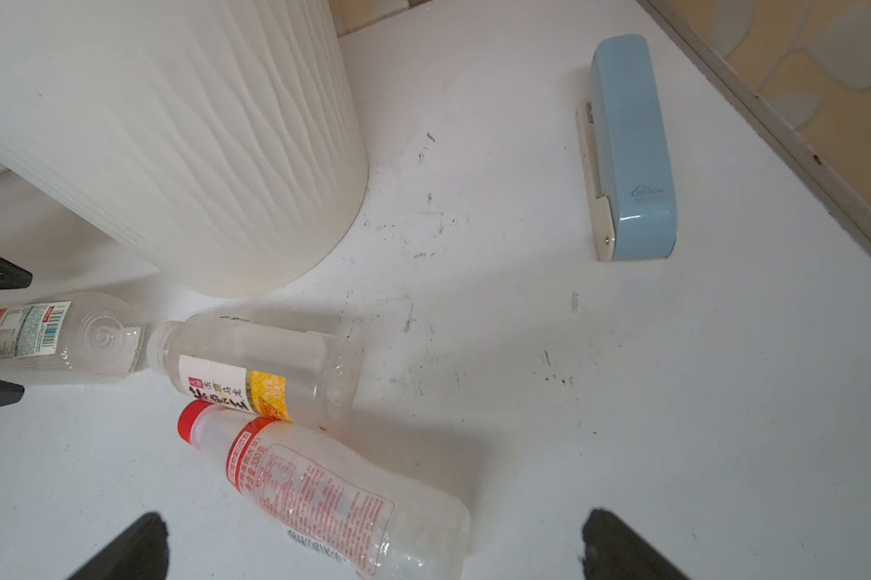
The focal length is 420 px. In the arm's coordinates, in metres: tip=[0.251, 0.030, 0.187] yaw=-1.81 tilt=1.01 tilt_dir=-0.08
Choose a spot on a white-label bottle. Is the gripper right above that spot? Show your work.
White-label bottle: pixel (380, 522)
Spot straight below the gripper: (433, 545)
Offset right in the image: about -0.025 m
Offset up in the image: about 0.009 m
Image right, in the arm's axes = (cos(yaw), sin(yaw)) = (cos(-1.81), sin(-1.81)) = (-0.237, -0.972)
Image up, in the arm's axes = (-sin(yaw), cos(yaw)) = (0.972, -0.237)
Move = offset right * image right + offset up * image up = -0.025 * (-0.237, -0.972) + 0.009 * (0.972, -0.237) = (0.015, 0.022) m
Target = tip + move = (0.251, 0.030) + (0.015, 0.022) = (0.266, 0.052) m
Length of the move = sqrt(0.015^2 + 0.022^2) = 0.027 m
Lined up (within 0.02 m)? 0.027 >= 0.02, so no
